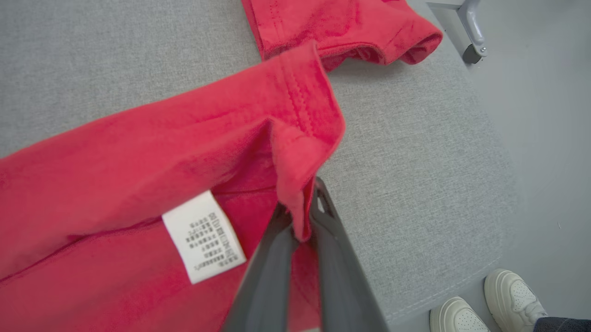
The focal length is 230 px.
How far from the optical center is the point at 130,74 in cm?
17.2

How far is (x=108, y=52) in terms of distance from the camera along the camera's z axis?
17.4cm

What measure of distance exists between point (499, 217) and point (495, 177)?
0.118ft

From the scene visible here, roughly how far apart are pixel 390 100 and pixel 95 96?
233 millimetres

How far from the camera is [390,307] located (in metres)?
0.151

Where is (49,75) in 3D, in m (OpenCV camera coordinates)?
(-0.184, -0.066, 0.162)

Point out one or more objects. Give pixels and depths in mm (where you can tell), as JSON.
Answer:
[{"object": "white care label", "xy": [203, 235]}, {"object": "fabric", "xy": [161, 152]}, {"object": "held hem", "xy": [341, 23], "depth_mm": 169}]

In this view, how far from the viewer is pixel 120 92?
6.54 inches

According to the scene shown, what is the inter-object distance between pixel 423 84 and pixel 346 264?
0.687 feet

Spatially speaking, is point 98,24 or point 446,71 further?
point 446,71

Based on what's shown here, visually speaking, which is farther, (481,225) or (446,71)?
(446,71)

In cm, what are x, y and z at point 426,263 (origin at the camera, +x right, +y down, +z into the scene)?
(9.8, 7.3, 16.6)

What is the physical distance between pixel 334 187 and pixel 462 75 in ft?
0.616

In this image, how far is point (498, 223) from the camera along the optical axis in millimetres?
190

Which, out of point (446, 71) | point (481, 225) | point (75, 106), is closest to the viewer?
point (75, 106)

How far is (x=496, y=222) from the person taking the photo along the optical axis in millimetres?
189

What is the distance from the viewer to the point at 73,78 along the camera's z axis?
0.537 feet

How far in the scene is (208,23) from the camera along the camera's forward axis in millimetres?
197
